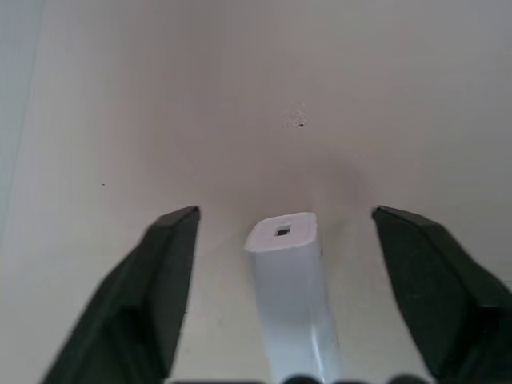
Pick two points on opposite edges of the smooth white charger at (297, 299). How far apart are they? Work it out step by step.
Real size ≈ 2.3 cm
Opposite edges: (257, 307), (326, 295)
Size in the image = sqrt((326 - 257)^2 + (307 - 295)^2) = 70 px
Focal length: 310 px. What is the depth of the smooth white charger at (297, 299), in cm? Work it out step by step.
Distance from the camera = focal length * real size / size in the image = 310 * 2.3 / 70 = 10.2 cm
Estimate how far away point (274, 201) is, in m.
0.124
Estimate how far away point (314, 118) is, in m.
0.120
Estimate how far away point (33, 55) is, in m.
0.152
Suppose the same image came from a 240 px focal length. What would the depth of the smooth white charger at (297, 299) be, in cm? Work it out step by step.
Distance from the camera = focal length * real size / size in the image = 240 * 2.3 / 70 = 7.9 cm
